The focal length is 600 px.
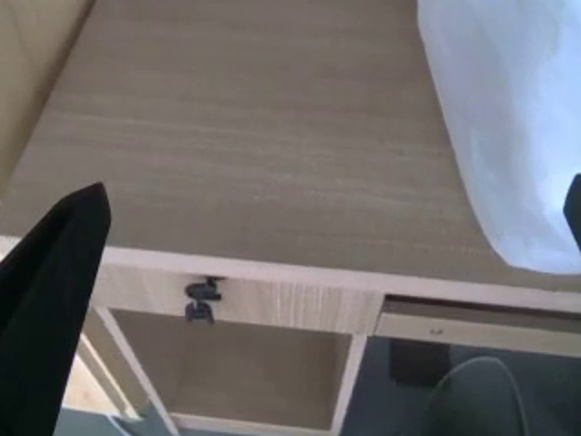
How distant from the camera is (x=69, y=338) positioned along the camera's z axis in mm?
110

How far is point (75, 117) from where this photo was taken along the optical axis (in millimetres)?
514

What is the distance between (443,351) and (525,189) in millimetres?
824

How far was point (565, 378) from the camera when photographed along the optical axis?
3.646 feet

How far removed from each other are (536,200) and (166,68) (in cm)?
34.7

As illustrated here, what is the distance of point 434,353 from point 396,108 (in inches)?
28.53

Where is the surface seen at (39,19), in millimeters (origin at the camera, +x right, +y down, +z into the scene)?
(-223, -175, 527)

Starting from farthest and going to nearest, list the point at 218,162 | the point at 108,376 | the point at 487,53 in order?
the point at 108,376 → the point at 218,162 → the point at 487,53

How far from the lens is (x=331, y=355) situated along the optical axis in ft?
3.277

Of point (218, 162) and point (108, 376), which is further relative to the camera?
point (108, 376)

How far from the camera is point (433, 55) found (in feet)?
1.639

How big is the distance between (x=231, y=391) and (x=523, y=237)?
67.5cm

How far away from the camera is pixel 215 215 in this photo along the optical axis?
46.0 centimetres

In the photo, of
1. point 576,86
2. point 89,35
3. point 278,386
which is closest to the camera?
point 576,86

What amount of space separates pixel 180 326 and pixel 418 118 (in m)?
0.601

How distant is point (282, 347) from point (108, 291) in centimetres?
51.1

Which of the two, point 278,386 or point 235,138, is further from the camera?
point 278,386

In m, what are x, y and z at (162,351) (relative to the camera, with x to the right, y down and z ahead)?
(-0.185, 0.191, 0.851)

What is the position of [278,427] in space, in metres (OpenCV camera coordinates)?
(-0.022, 0.331, 0.943)

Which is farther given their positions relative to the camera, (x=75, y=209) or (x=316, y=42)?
(x=316, y=42)

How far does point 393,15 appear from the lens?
60.9 cm

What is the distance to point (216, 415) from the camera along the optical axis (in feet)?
3.097

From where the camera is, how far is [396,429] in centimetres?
104.8
